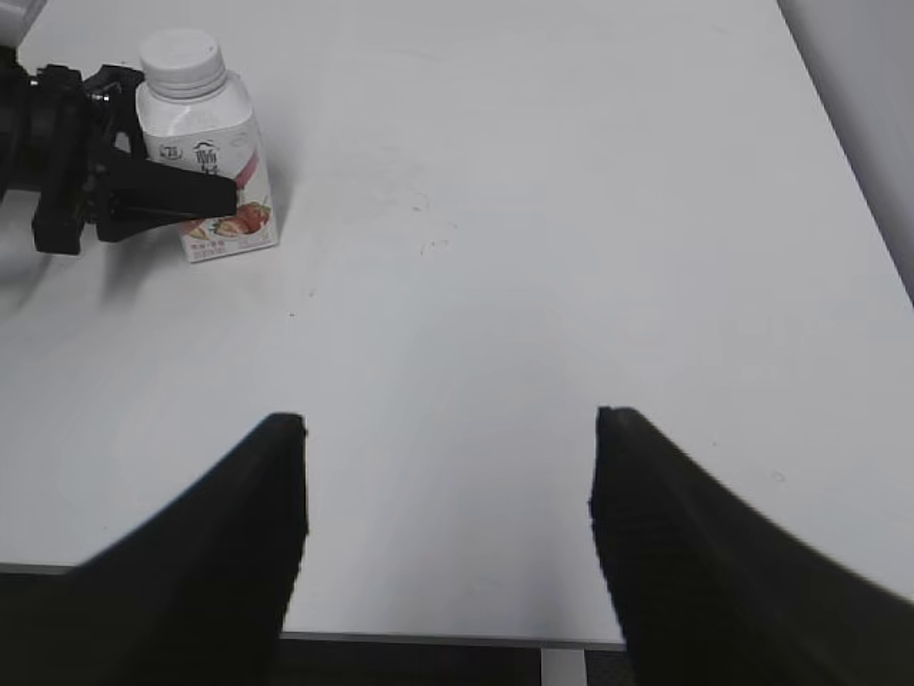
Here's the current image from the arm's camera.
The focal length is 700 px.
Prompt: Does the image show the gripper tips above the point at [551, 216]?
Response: No

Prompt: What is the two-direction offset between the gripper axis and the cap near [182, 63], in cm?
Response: Left: 12.3 centimeters / up: 4.4 centimeters

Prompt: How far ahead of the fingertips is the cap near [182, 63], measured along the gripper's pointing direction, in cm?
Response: About 25.7 centimeters

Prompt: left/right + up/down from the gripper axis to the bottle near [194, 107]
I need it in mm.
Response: Left: 122 millimeters / up: 23 millimeters

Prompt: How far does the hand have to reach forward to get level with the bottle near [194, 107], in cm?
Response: About 26.1 centimeters

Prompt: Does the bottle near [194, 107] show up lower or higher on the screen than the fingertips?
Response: Higher

